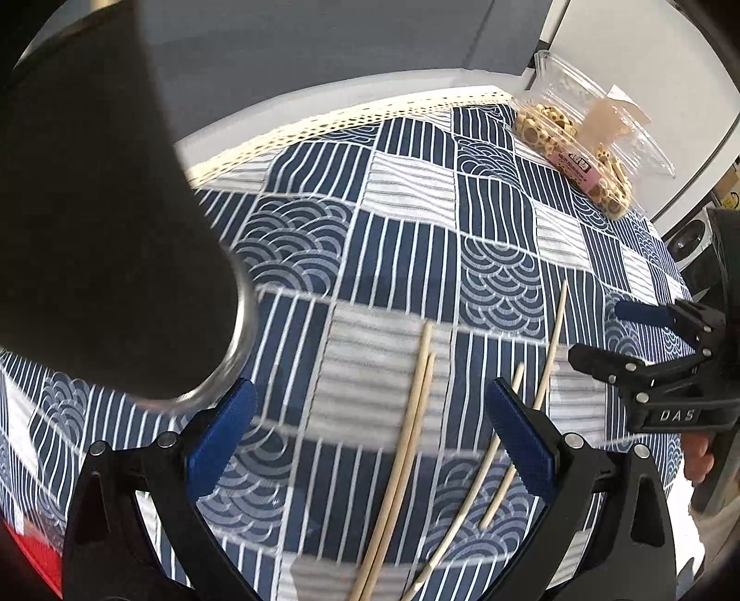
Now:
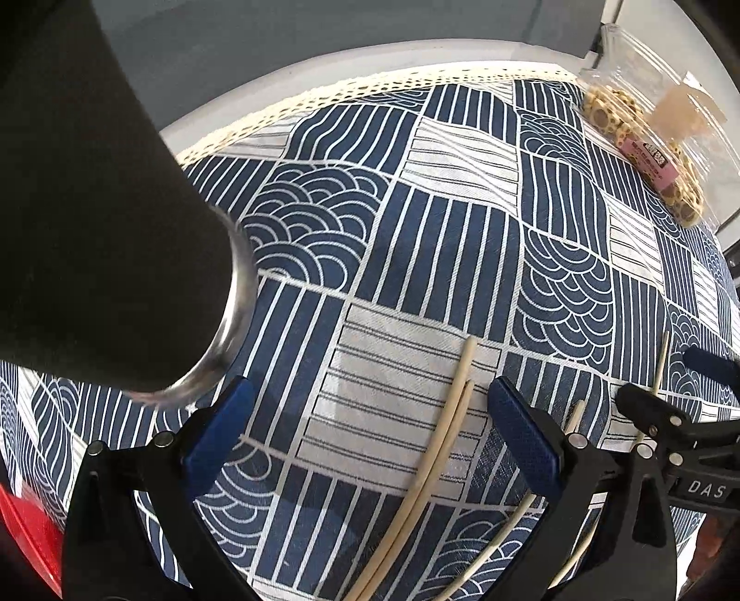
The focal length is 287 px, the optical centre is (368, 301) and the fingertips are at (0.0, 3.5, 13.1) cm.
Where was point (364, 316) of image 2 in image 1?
[345, 314]
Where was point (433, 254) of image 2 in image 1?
[392, 263]
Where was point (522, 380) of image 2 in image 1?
[472, 351]
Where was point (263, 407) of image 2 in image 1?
[274, 393]
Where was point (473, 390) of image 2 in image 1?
[435, 361]
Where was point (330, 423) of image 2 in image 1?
[330, 399]
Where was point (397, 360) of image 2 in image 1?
[375, 344]
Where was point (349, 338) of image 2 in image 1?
[336, 332]
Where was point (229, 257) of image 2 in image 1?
[234, 288]
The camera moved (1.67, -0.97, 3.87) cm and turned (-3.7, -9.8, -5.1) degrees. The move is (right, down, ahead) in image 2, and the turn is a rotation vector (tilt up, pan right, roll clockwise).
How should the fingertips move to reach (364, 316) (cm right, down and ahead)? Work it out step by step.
Match in image 1: (345, 314)
Lens distortion: small
Without the rotation = (345, 314) rotated by (3.7, 9.8, 5.1) degrees = (394, 296)
Disparity in x = 394 - 364 = 30 px
Pixels from centre = 394 - 368 = 26 px
Depth = (focal length × move right - pixels from centre × move ahead) / disparity = (287 × 1.67 - 26 × 3.87) / 30 = (479.29 - 100.62) / 30 = 378.67 / 30 = 12.6 cm
Right of the camera = (x - centre x) × depth / focal length = (364 - 368) × 12.6 / 287 = -0.2 cm
Down from the camera = (y - centre y) × depth / focal length = (316 - 301) × 12.6 / 287 = 0.7 cm
From the fingertips = (right, down, depth) - fingertips = (-0.2, 0.7, 12.6) - (0.0, 3.5, 13.1) = (-0.2, -2.8, -0.5) cm
Between the fingers? no
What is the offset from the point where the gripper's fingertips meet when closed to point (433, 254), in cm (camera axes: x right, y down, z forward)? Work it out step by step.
Match in image 1: (392, 263)
Lens distortion: too large to triangulate
Estimated depth ≈ 13.5 cm
Right of the camera = (x - centre x) × depth / focal length = (433 - 368) × 13.5 / 287 = 3.1 cm
Down from the camera = (y - centre y) × depth / focal length = (254 - 301) × 13.5 / 287 = -2.2 cm
From the fingertips = (right, down, depth) - fingertips = (3.1, -2.2, 13.5) - (0.0, 3.5, 13.1) = (3.1, -5.7, 0.4) cm
Between the fingers? no
